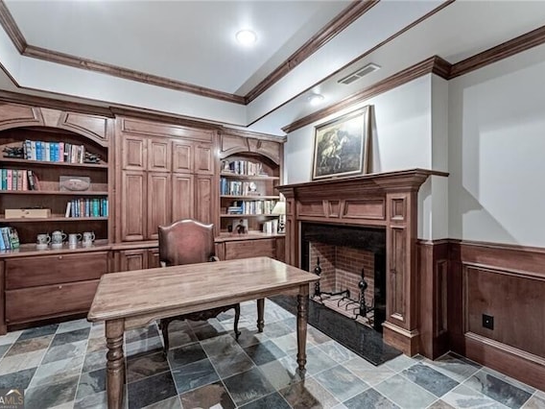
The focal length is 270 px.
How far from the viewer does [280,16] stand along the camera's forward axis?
7.23 feet

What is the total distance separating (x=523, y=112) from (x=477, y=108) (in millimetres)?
316

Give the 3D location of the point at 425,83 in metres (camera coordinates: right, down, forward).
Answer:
(1.31, -1.04, 2.35)

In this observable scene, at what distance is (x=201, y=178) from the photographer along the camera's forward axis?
397cm

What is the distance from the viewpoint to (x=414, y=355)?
2.34 m

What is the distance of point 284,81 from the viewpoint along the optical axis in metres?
3.09

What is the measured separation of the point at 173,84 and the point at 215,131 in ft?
2.76

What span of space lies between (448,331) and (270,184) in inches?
134

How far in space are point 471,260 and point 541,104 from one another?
125 centimetres

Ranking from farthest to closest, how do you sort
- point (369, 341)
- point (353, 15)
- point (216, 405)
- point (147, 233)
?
point (147, 233) → point (369, 341) → point (353, 15) → point (216, 405)

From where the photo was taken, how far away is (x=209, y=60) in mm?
2921

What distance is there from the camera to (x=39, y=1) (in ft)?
6.76

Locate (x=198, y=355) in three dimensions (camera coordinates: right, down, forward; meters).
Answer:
(-0.64, 1.30, 2.35)

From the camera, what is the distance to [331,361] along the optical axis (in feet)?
7.42

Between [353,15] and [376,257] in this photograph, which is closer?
[353,15]

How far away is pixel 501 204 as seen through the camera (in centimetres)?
215

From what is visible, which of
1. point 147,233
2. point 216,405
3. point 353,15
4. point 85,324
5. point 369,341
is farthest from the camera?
point 147,233

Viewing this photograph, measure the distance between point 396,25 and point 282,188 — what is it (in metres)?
2.30

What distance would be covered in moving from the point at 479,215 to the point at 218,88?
3.24 meters

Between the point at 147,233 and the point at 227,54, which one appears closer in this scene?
the point at 227,54

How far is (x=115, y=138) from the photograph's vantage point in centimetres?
339

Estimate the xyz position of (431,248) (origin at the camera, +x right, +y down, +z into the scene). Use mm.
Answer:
(1330, 365, 2304)

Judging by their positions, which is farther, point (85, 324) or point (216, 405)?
point (85, 324)
